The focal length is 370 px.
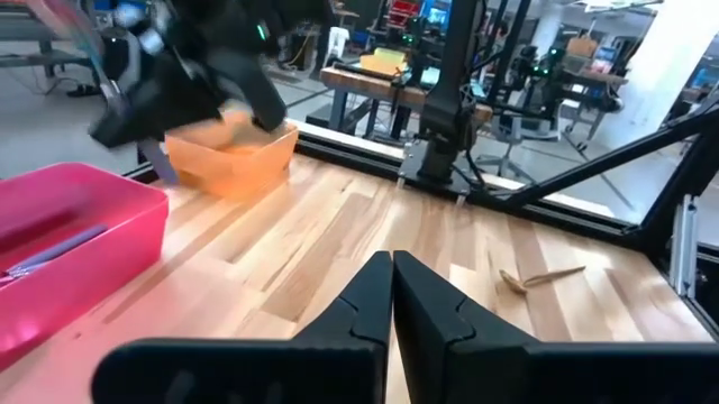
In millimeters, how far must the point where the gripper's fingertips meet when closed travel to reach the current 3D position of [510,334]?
52

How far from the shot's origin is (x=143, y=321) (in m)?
0.294

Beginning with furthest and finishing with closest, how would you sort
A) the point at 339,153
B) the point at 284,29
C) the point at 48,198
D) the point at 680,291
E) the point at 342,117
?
the point at 342,117, the point at 339,153, the point at 680,291, the point at 48,198, the point at 284,29

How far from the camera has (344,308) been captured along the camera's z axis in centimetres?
6.9

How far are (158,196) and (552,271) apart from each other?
0.483 metres

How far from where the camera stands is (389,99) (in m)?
1.669

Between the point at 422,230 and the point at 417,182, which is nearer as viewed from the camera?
the point at 422,230

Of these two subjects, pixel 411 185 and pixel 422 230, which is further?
pixel 411 185

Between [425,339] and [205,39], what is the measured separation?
10.30 inches

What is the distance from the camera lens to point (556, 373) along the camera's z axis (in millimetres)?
36

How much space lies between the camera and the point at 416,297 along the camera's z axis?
7.6 cm

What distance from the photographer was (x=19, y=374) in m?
0.240

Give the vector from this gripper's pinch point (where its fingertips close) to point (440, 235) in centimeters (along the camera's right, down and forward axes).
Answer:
(10.1, 2.3, 40.4)

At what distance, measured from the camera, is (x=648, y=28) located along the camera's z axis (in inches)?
162.41

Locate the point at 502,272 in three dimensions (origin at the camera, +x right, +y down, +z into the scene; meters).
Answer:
(0.173, 0.082, 0.445)

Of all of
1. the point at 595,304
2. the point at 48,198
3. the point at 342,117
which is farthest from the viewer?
the point at 342,117

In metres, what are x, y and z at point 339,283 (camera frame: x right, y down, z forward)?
(-0.023, 0.083, 0.385)

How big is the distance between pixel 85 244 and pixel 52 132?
3078 mm

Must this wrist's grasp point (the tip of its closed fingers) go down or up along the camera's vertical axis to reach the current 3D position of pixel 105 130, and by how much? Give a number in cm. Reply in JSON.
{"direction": "up", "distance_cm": 7.1}

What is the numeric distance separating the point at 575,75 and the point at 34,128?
342.1 cm

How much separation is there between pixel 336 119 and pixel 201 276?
4.925 feet

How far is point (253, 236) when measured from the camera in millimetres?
428

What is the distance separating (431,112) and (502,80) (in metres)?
1.660

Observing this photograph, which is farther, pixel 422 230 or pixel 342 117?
pixel 342 117

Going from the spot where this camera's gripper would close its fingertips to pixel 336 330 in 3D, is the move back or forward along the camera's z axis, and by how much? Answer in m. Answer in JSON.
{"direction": "back", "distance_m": 0.049}

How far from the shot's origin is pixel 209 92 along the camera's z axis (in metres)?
0.264

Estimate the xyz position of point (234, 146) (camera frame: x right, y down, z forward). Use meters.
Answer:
(-0.221, -0.102, 0.629)
